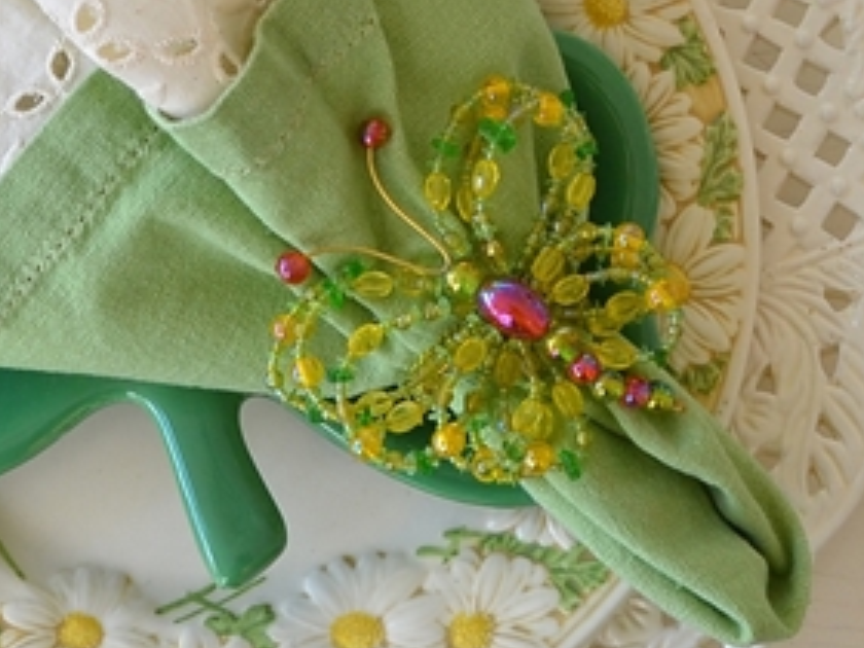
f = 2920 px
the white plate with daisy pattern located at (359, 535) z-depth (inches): 29.3
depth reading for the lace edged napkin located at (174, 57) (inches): 25.4
